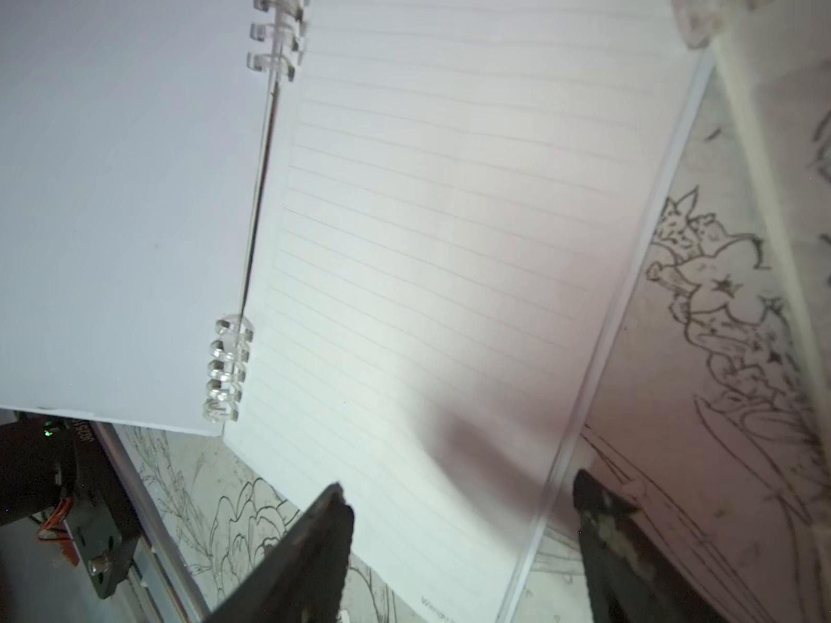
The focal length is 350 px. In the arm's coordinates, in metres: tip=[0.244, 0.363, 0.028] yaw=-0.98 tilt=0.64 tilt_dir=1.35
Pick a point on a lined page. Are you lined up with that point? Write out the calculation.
Lined page: at (476, 126)
Where the gripper would land, going straight down: (492, 473)
Offset right in the picture ≈ -0.004 m
Offset up in the picture ≈ 0.102 m
Picture right, in the arm's axes = (cos(yaw), sin(yaw)) = (cos(-0.98), sin(-0.98)) = (0.557, -0.830)
Picture up, in the arm's axes = (-sin(yaw), cos(yaw)) = (0.830, 0.557)
Move = offset right × picture right + offset up × picture up = -0.004 × (0.557, -0.830) + 0.102 × (0.830, 0.557) = (0.082, 0.060) m
New position = tip + move = (0.244, 0.363) + (0.082, 0.060) = (0.326, 0.423) m
Distance to move = √(0.082² + 0.060²) = 0.102 m
Lined up (within 0.02 m)? 0.102 ≥ 0.02, so no
